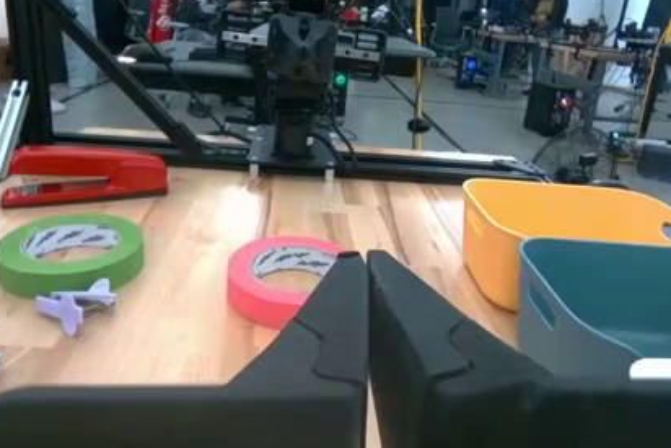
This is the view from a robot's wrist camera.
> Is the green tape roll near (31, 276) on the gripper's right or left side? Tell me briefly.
Left, judging by the image.
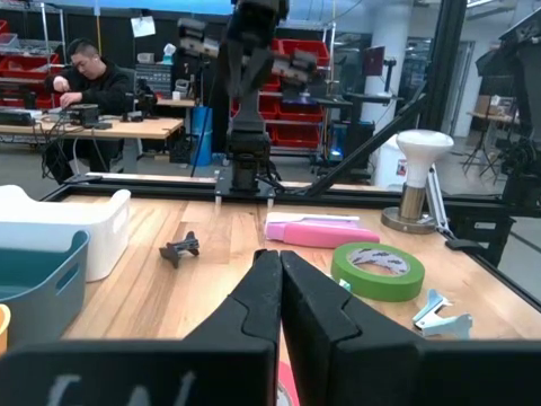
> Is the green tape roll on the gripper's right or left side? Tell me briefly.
Right, judging by the image.
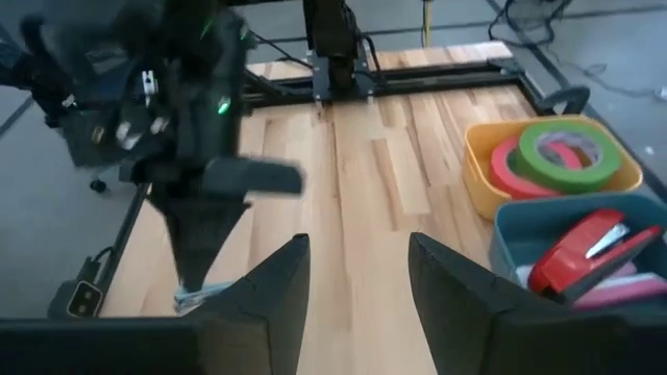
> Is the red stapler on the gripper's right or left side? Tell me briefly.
Right, judging by the image.
